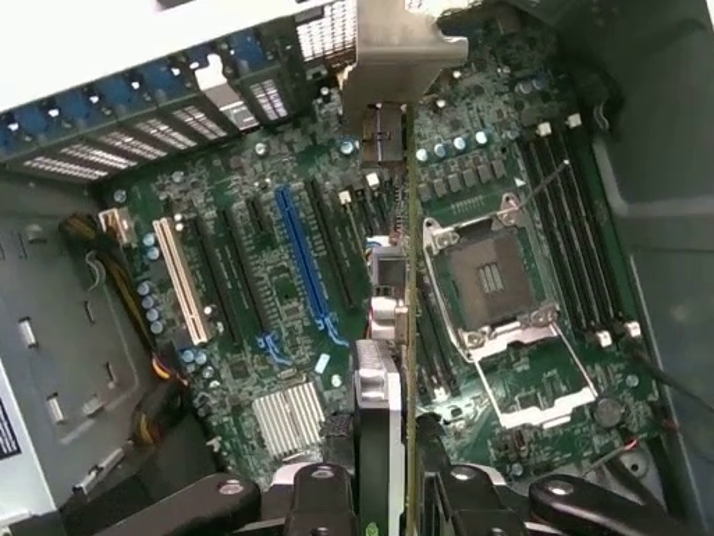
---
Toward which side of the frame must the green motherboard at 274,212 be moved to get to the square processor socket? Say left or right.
right
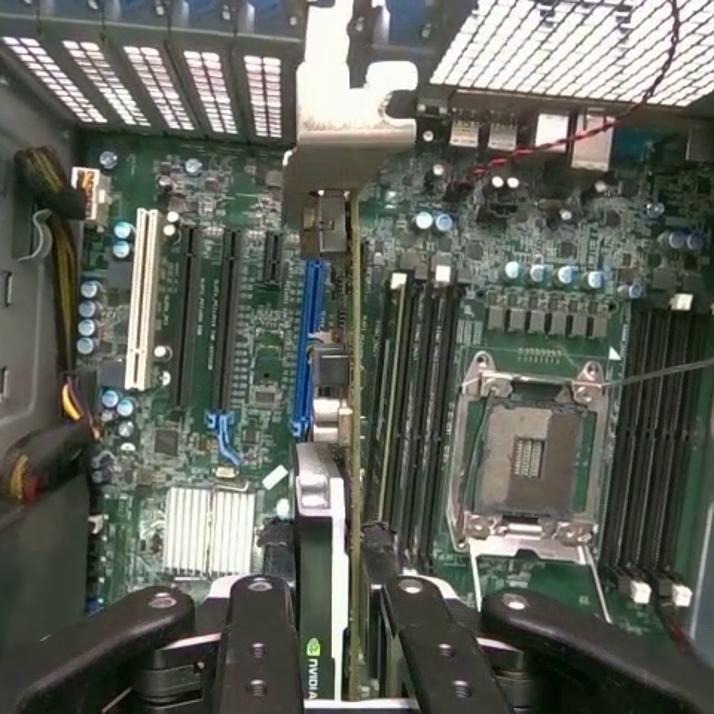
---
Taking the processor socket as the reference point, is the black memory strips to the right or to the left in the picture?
left
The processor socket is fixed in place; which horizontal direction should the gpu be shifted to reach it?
right
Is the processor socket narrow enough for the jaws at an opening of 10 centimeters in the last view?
Yes.
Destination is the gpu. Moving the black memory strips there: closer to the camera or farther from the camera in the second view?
closer
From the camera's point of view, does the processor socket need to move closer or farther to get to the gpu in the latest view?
closer
